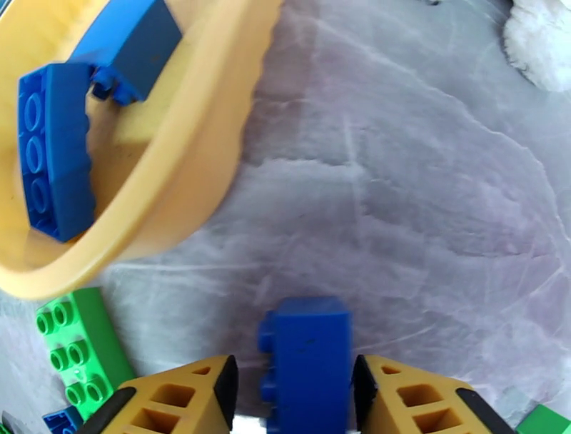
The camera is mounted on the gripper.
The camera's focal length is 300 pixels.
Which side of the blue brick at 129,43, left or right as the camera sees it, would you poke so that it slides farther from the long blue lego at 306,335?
Right
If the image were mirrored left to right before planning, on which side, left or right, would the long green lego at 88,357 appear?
Right
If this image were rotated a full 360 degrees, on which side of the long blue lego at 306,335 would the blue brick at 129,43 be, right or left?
Left
